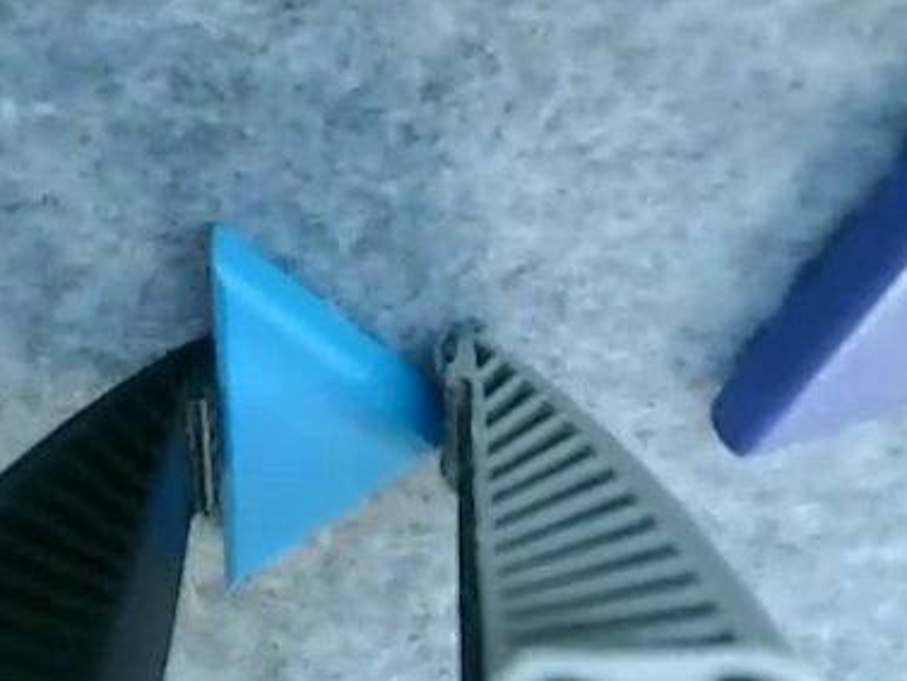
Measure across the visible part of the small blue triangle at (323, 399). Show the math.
Real size ≈ 2.2 cm
Edges: (222, 404), (431, 395)
Size in the image = √((431 − 222)² + (404 − 395)²) = 209 px
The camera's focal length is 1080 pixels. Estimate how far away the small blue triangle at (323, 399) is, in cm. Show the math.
Distance = focal length × real size / size in the image = 1080 × 2.2 / 209 = 11.4 cm
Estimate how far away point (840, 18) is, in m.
0.089
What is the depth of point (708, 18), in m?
0.089
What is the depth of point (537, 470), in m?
0.098
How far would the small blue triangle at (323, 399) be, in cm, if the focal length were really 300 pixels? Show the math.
Distance = focal length × real size / size in the image = 300 × 2.2 / 209 = 3.2 cm
